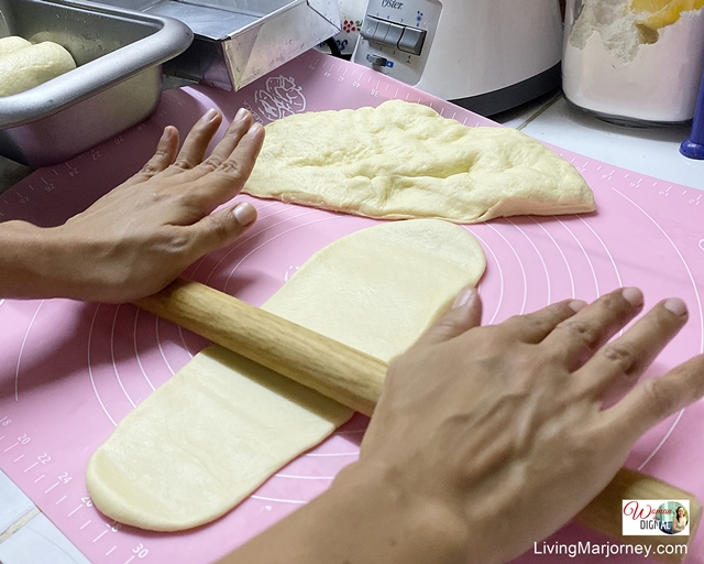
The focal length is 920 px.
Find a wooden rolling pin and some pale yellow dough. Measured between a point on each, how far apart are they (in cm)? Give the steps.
Wooden rolling pin: at (364, 384), depth ≈ 44.9 cm
Pale yellow dough: at (264, 404), depth ≈ 48.3 cm
Gap in the image plane ≈ 5.4 cm
Depth gap = 48.3 − 44.9 = 3.4 cm
Straight-line distance = √(gap in the image plane² + depth gap²) = √(5.4² + 3.4²) = 6.4 cm
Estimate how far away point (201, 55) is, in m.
0.682
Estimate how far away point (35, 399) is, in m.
0.504
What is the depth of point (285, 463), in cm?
46.1
